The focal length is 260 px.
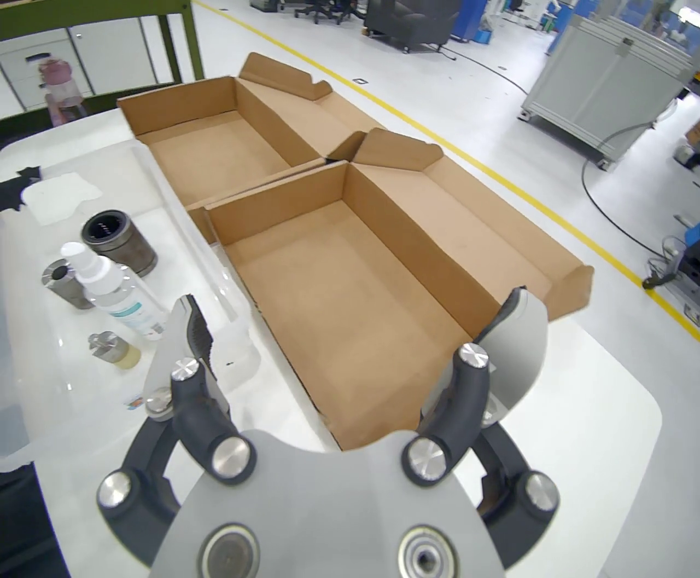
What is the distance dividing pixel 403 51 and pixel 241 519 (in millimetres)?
4339

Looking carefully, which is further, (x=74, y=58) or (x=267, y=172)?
(x=74, y=58)

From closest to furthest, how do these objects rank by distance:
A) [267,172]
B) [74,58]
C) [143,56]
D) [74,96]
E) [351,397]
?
[351,397], [267,172], [74,96], [74,58], [143,56]

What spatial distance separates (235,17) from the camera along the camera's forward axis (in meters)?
3.117

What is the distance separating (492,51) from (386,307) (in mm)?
5940

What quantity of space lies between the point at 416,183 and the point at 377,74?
9.096 ft

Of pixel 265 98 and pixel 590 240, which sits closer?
pixel 265 98

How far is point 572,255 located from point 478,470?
37.6cm

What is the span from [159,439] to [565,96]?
3.269 metres

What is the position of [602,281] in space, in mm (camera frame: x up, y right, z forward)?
(-15, 1438, 1333)

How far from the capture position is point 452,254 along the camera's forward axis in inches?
12.37

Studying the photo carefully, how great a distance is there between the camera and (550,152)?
2.106m

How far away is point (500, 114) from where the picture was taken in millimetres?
2410

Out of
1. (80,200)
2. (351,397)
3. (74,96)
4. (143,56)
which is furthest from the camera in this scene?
(143,56)

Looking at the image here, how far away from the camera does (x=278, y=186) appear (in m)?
0.343

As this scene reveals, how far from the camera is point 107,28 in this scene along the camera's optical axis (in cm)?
130.0

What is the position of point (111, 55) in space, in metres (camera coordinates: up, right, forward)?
(1.308, -1.340, 1.393)

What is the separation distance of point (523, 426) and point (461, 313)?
0.141m

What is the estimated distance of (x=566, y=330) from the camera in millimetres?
357

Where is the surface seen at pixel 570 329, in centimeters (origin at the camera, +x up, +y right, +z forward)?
(-7.4, 33.3, 35.9)

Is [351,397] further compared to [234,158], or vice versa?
[234,158]

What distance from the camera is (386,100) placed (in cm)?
213.3

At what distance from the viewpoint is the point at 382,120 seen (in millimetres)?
1913
